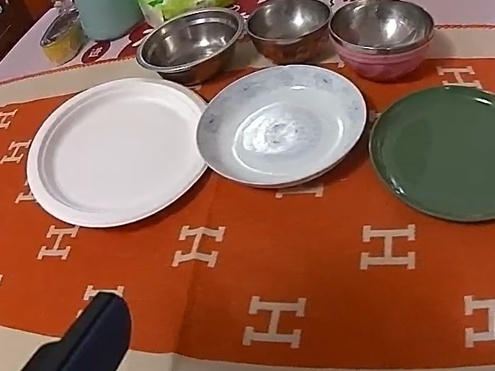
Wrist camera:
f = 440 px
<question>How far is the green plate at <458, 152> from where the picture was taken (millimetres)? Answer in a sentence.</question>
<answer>It's roughly 416 millimeters from the lens.</answer>
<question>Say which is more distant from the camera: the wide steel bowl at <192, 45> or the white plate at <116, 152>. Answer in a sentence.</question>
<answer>The wide steel bowl is deeper.</answer>
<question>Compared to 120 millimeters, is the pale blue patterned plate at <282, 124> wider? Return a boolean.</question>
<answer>true</answer>
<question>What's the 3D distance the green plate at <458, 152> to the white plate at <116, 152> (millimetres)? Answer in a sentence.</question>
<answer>It comes to 375 millimeters.</answer>
